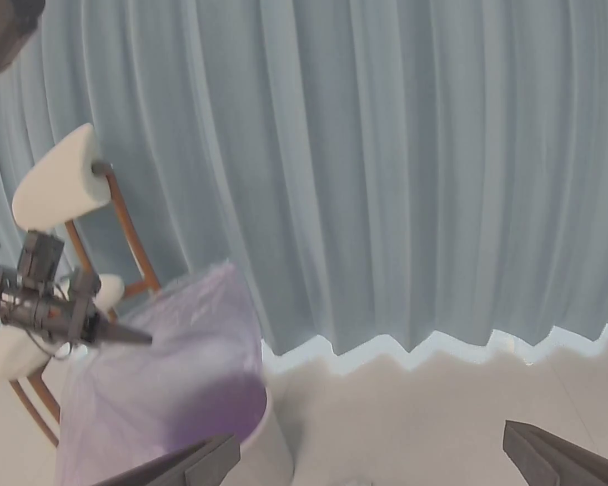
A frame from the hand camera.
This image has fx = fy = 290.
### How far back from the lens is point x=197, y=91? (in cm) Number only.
68.4

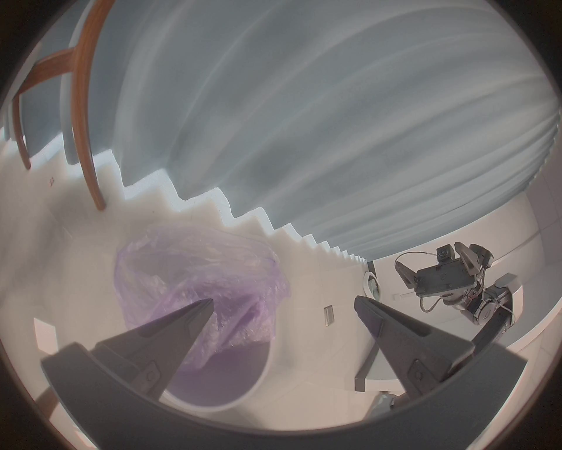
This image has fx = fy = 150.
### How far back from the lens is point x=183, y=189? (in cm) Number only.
38.4

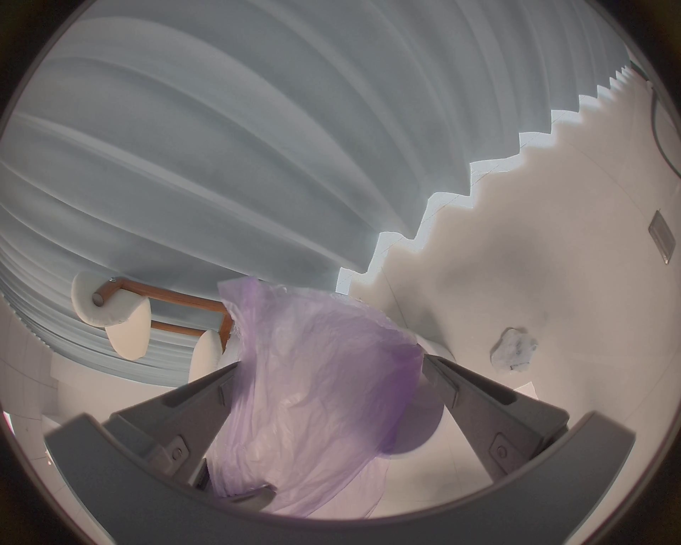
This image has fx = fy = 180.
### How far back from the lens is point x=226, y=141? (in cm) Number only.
26.7

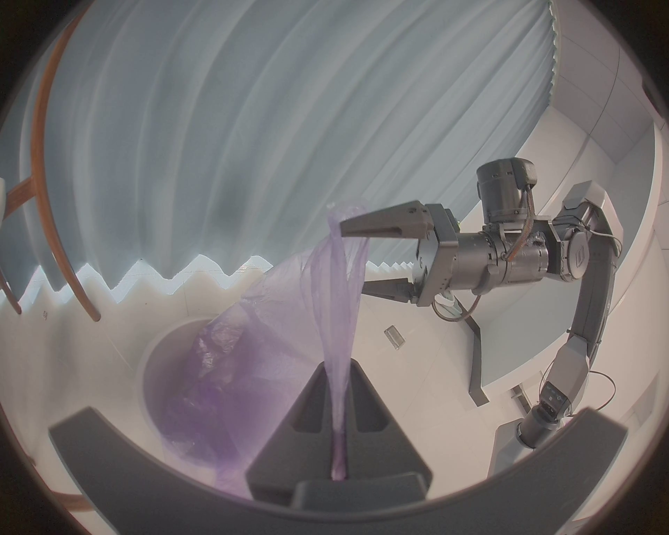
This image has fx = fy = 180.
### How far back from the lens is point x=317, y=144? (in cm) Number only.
45.5

